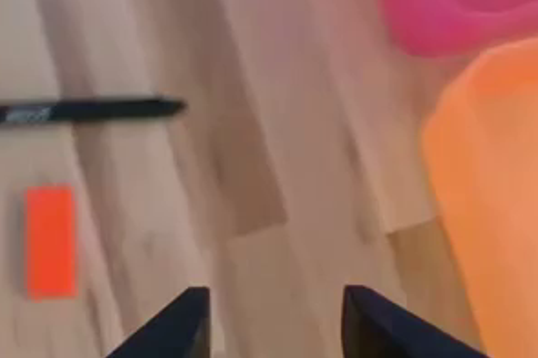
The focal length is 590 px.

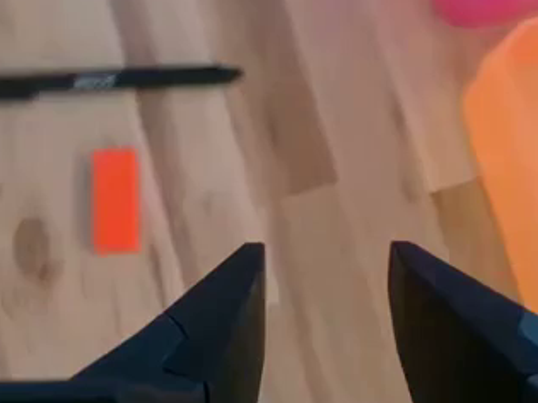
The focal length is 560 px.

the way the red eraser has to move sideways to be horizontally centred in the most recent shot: right.
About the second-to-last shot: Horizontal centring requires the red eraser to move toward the right.
